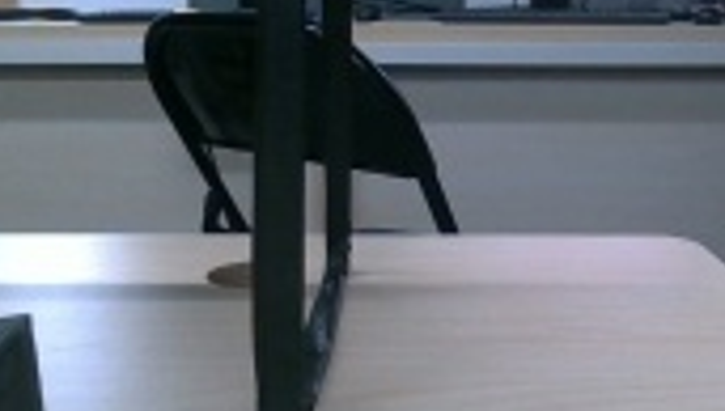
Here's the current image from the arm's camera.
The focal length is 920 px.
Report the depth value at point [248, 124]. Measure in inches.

I'd say 46.4 inches.

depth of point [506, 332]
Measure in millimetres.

I'd say 413 millimetres.

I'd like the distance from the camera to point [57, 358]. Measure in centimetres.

39.7 centimetres from the camera.

